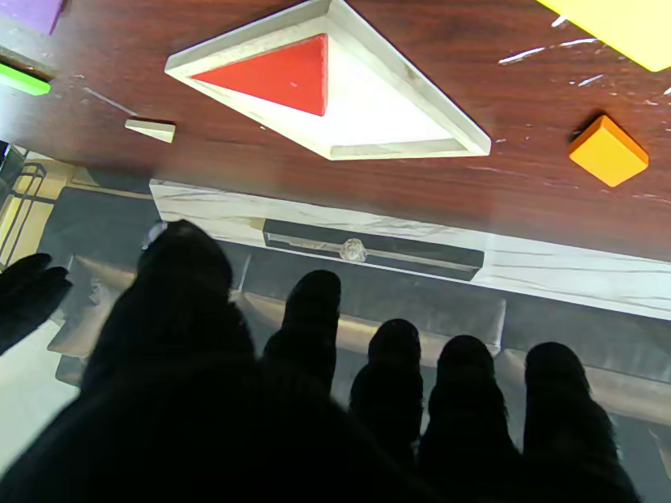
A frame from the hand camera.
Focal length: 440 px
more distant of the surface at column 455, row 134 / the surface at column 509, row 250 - The surface at column 509, row 250
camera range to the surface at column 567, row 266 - 58.0 cm
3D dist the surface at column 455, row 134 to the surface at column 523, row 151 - 6.6 cm
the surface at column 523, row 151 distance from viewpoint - 30.1 cm
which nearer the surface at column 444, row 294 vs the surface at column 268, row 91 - The surface at column 268, row 91
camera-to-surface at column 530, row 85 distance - 22.1 cm
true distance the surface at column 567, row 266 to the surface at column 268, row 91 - 48.5 cm
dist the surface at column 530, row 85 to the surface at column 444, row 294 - 47.1 cm
